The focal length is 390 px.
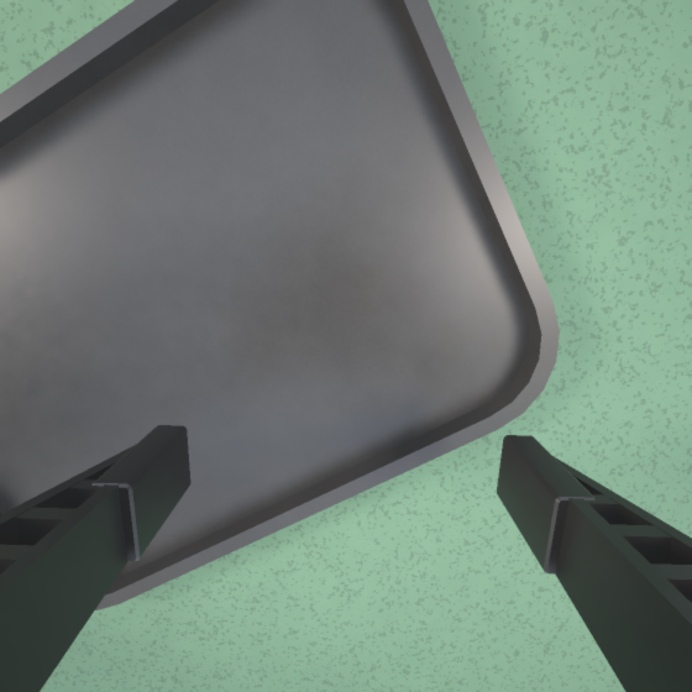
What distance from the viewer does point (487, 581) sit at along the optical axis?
16.0 cm

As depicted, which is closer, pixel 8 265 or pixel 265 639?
pixel 8 265

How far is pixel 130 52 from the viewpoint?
0.112 m

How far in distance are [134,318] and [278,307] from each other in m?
0.050

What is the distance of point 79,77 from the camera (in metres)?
0.111

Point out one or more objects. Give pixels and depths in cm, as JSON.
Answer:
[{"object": "tray", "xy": [256, 263], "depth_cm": 12.9}]

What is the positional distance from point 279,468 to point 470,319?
0.286ft

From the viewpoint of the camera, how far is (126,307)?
0.435 ft

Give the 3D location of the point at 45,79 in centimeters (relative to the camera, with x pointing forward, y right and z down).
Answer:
(10.9, -8.4, -7.4)

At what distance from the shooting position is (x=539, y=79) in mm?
117

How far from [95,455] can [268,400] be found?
0.069 m

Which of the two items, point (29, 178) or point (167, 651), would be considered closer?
point (29, 178)

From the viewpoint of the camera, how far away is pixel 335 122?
118 mm

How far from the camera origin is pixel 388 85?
0.116 m

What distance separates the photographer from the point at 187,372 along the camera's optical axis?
0.138 m

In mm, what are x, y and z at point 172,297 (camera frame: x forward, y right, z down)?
(132, -58, -16)

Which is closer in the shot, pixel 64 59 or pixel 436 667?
pixel 64 59

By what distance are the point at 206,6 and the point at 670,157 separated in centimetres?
14.6
